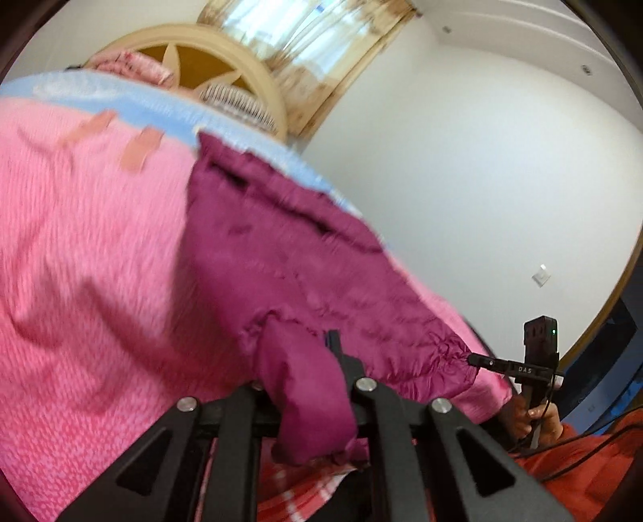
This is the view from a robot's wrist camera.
[request] Distance of the striped pillow at (237, 105) from camera < 90 inches? Return a boolean.
[reply] True
[request] Measure how far the magenta puffer jacket at (289, 257) and the striped pillow at (237, 105) are from each other.
[reply] It's about 60.7 inches.
[request] Which is nearer to the camera, would you say: the magenta puffer jacket at (289, 257) or the spot at pixel (389, 299)?
[reply] The magenta puffer jacket at (289, 257).
[request] Give me the range from the camera to the spot at pixel (424, 213).
[reply] Approximately 60.5 inches.
[request] Is the distance from the camera to the spot at pixel (469, 192) smaller than the distance from the camera to the spot at pixel (395, 472)? Return a boolean.
[reply] False
[request] How far would I have to move to get from the spot at pixel (395, 472) to the spot at pixel (389, 299) in a straight line?
[reply] Straight line: 13.2 inches.
[request] Seen from the camera, which is farther off, the spot at pixel (201, 89) or the spot at pixel (312, 258)?
[reply] The spot at pixel (201, 89).
[request] How much distance separates the camera from the spot at pixel (179, 90)?
[reply] Looks like 41.9 inches.
